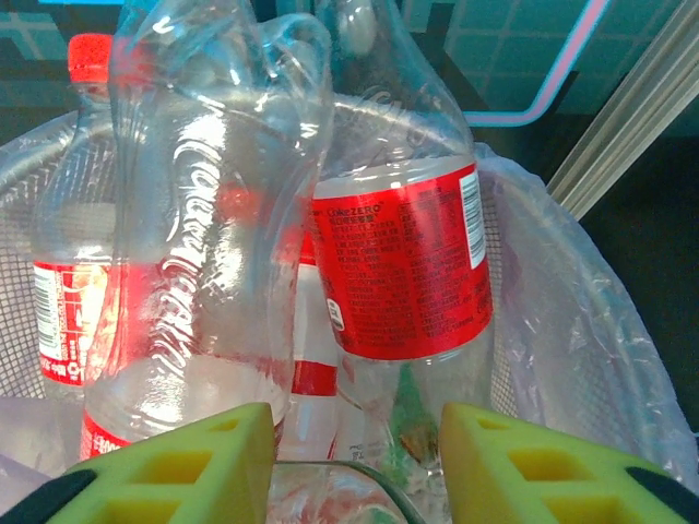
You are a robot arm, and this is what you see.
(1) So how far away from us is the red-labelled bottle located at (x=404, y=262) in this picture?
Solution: Around 14.9 centimeters.
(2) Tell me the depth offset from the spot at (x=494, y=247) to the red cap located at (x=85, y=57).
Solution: Around -3.7 centimeters.
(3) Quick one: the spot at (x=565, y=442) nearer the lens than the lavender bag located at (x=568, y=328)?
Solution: Yep.
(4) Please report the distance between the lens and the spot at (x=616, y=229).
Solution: Around 42.1 centimeters.
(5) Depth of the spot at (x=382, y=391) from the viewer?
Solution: Around 16.8 centimeters.
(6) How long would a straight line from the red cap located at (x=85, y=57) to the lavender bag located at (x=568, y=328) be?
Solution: Around 20.7 centimeters.
